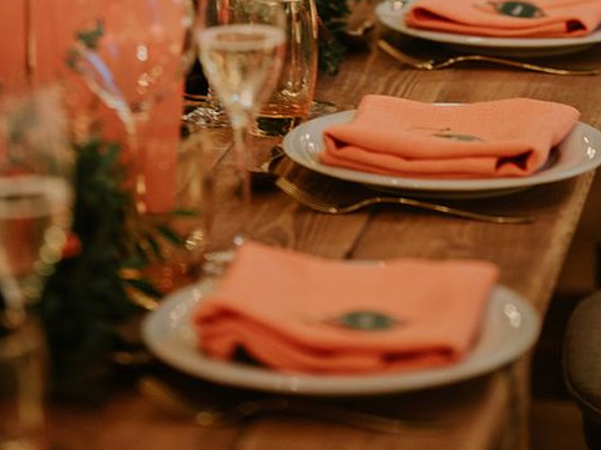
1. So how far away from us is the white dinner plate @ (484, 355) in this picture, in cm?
The depth is 168.5 centimetres.
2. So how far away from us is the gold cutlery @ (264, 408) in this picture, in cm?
The depth is 166.1 centimetres.
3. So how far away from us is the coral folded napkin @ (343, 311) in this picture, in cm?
The depth is 174.4 centimetres.
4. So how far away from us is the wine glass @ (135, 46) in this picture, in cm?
The depth is 189.7 centimetres.
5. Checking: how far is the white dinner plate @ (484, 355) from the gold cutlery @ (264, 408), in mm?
approx 152 millimetres
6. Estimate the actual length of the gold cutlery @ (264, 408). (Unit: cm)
I'd guess 19.9 centimetres.
